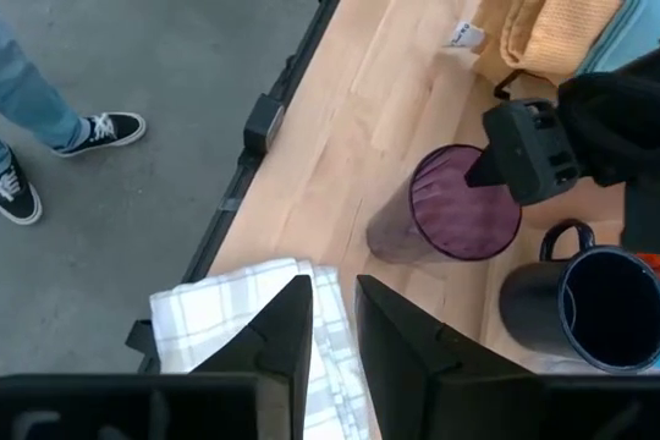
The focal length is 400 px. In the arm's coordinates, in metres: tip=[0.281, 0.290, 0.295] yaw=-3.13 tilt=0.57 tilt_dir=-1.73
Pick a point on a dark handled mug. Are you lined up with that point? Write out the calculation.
Dark handled mug: at (598, 304)
Going straight down, the gripper lands at: (278, 299)
Error right in the image ~ 0.306 m
Error up in the image ~ -0.006 m
Image right, in the arm's axes = (cos(yaw), sin(yaw)) = (cos(-3.13), sin(-3.13)) = (-1.000, -0.012)
Image up, in the arm's axes = (-sin(yaw), cos(yaw)) = (0.012, -1.000)
Move = error right * image right + error up * image up = 0.306 * (-1.000, -0.012) + (-0.006) * (0.012, -1.000) = (-0.306, 0.002) m
New position = tip + move = (0.281, 0.290) + (-0.306, 0.002) = (-0.025, 0.292) m
Length of the move = sqrt((-0.306)**2 + 0.002**2) = 0.306 m
Lined up (within 0.02 m)? 0.306 >= 0.02, so no
